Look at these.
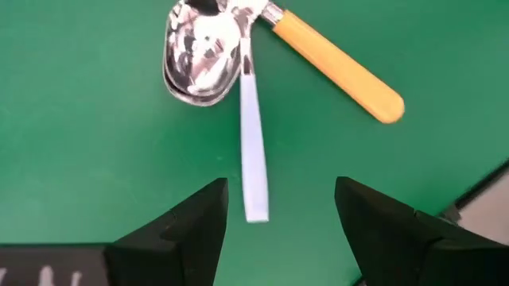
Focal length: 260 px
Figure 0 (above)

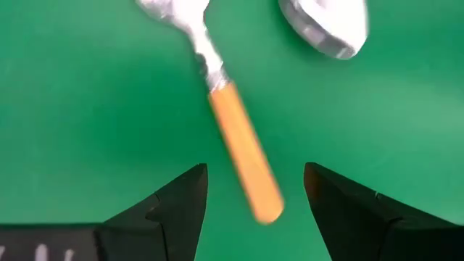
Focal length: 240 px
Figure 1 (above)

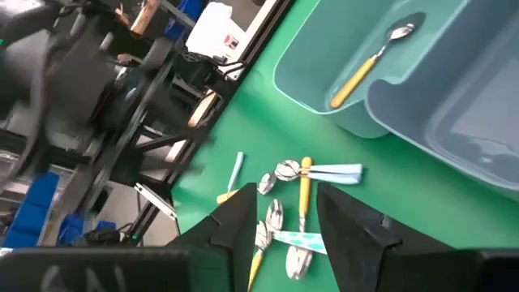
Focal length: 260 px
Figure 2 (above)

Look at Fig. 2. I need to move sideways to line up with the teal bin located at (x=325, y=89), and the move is 0.100 m right.
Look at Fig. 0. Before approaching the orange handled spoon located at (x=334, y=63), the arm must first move 0.034 m right and 0.049 m up.
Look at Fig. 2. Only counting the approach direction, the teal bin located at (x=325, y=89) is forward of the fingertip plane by 0.369 m.
